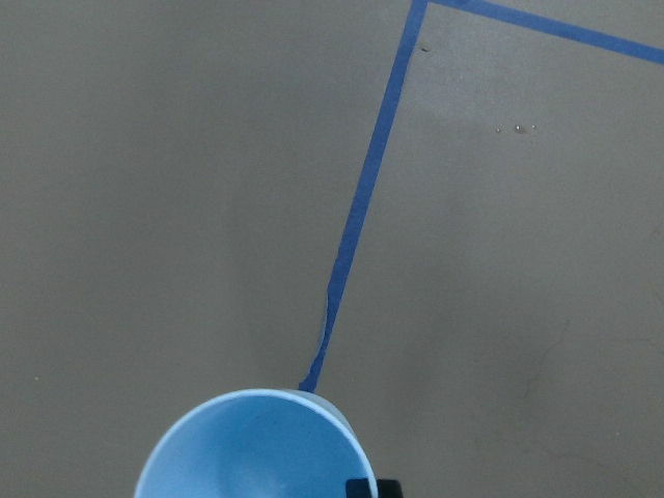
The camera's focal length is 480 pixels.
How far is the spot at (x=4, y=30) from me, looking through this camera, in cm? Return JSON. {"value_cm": 30.0}
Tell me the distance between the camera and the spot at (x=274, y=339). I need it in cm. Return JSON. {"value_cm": 28.1}
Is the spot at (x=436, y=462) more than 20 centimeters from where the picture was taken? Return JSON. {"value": true}
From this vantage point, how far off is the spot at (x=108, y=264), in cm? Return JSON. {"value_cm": 28.5}
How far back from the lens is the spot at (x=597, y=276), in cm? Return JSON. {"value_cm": 28.8}
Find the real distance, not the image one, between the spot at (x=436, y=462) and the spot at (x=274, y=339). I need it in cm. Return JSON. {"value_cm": 11.6}
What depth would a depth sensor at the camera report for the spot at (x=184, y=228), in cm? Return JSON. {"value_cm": 28.8}
